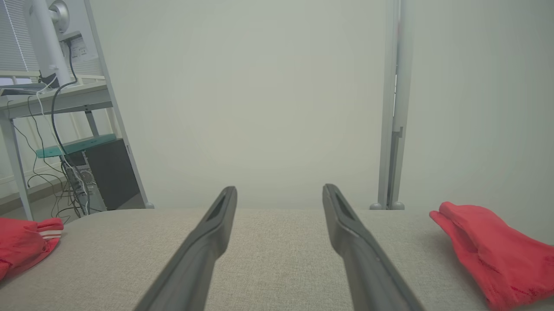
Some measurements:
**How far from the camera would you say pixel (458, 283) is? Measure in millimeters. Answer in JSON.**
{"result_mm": 258}

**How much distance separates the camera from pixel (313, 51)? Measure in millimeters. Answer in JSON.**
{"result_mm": 619}

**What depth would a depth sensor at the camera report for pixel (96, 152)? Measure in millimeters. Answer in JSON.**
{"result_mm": 1397}

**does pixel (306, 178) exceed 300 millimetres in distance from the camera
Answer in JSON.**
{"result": true}

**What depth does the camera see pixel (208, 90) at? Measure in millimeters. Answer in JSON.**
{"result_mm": 718}

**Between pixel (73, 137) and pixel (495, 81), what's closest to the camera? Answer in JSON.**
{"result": "pixel (495, 81)"}

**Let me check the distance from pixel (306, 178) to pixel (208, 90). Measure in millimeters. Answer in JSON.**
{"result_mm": 447}

